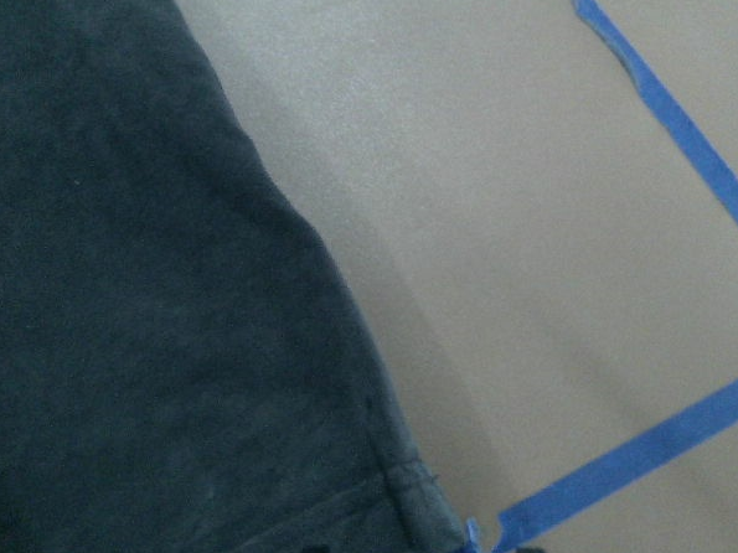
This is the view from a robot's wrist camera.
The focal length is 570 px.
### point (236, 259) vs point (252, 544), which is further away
point (236, 259)

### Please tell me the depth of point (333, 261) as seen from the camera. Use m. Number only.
0.19

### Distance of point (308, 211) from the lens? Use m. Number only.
0.20

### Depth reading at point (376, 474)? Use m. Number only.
0.17

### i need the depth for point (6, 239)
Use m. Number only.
0.20

